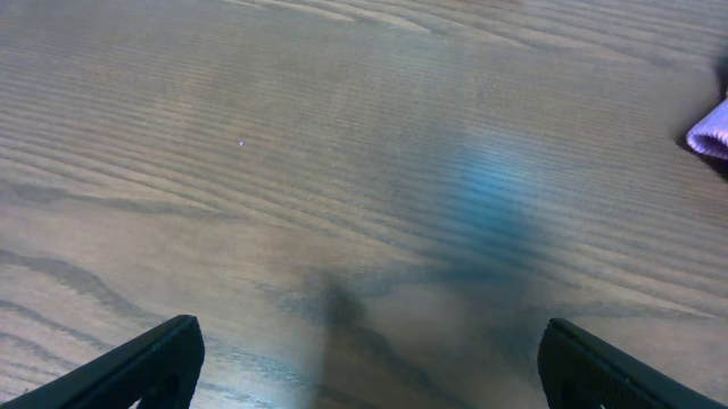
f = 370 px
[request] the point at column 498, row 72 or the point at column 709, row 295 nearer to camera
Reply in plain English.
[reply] Depth-wise, of the point at column 498, row 72 and the point at column 709, row 295, the nearer is the point at column 709, row 295.
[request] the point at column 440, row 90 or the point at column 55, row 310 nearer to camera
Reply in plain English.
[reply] Depth-wise, of the point at column 440, row 90 and the point at column 55, row 310, the nearer is the point at column 55, row 310.
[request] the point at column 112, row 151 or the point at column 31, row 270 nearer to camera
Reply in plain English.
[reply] Depth-wise, of the point at column 112, row 151 and the point at column 31, row 270, the nearer is the point at column 31, row 270.
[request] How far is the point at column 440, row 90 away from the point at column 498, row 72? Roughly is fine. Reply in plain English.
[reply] Taking depth into account, the point at column 440, row 90 and the point at column 498, row 72 are 46 millimeters apart.
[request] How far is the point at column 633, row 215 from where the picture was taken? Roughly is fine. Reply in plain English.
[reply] The z-distance from the camera to the point at column 633, row 215 is 212 millimeters.
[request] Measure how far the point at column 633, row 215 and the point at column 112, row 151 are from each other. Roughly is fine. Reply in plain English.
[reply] The point at column 112, row 151 lies at a distance from the point at column 633, row 215 of about 323 millimeters.
